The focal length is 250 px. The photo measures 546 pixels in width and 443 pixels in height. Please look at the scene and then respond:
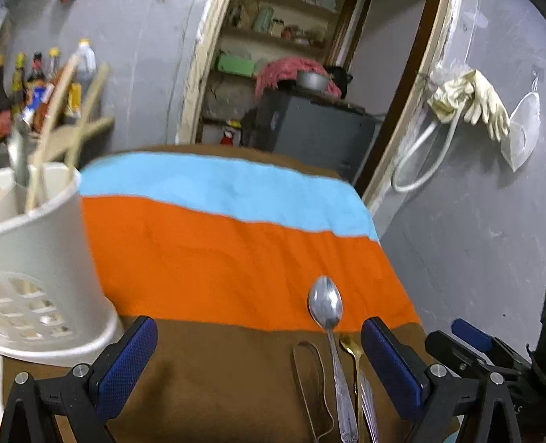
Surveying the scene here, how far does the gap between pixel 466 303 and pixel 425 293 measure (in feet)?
0.59

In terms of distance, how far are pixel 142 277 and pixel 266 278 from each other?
122 mm

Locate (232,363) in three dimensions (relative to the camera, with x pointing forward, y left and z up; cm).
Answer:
(16.0, 3.0, -10.6)

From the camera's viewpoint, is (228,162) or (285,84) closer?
(228,162)

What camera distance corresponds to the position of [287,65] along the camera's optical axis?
1431 mm

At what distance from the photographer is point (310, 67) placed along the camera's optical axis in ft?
4.73

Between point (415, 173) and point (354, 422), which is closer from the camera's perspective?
point (354, 422)

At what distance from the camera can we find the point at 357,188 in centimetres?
100.4

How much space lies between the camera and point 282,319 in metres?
0.21

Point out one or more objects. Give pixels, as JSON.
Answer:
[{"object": "white holder", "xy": [24, 258]}]

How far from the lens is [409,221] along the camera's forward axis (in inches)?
33.41

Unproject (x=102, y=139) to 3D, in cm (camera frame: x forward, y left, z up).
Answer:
(59.9, 52.2, 27.3)

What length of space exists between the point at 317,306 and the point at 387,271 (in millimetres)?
160

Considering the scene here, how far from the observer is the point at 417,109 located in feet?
2.29

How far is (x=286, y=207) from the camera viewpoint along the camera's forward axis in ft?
1.19

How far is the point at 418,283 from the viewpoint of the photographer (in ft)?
2.47

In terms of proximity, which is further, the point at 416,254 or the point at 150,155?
the point at 416,254

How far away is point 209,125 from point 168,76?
1.37m
